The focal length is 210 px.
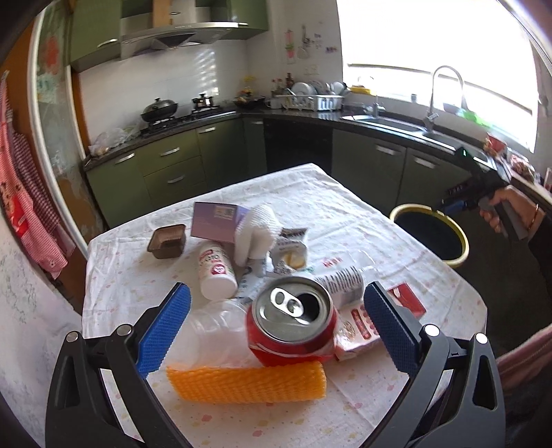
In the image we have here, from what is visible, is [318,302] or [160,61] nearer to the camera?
[318,302]

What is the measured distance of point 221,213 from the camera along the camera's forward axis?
11.68 inches

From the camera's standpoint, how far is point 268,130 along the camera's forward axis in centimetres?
134.6

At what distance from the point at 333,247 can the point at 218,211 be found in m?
0.189

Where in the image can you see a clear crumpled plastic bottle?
(214, 322)

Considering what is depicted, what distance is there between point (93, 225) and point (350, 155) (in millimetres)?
1499

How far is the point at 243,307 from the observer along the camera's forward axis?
252 millimetres

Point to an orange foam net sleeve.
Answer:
(247, 381)

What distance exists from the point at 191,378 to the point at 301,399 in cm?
9.7

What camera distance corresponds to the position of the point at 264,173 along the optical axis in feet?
5.315

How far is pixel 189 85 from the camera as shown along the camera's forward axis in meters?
1.526

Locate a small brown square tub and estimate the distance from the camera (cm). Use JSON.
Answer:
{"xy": [167, 240], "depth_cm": 37.4}

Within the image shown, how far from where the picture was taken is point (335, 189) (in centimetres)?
49.2

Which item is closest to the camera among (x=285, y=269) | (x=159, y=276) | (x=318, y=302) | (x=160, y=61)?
(x=318, y=302)

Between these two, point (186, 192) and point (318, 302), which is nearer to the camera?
point (318, 302)

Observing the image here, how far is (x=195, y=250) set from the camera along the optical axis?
0.353m

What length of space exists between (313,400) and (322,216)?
0.323 m

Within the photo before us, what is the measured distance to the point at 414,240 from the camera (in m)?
0.329

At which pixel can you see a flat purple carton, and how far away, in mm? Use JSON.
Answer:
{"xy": [216, 220], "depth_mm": 298}

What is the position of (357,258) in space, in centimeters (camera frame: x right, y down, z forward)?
(9.5, 3.6, 22.8)

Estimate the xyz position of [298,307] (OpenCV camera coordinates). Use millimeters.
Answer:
(17, 54, 135)

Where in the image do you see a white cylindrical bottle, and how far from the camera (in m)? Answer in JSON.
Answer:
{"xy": [217, 271], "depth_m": 0.251}
